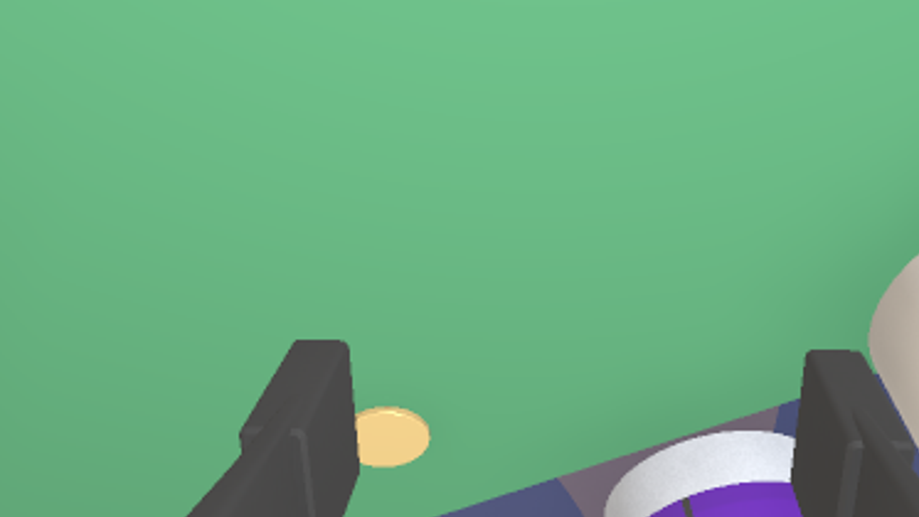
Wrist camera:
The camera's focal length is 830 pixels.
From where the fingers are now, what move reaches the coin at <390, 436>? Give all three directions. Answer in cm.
left 4.5, down 6.7, forward 7.9

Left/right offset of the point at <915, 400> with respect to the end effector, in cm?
right 7.3

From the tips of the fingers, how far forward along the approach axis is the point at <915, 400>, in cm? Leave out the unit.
6.8

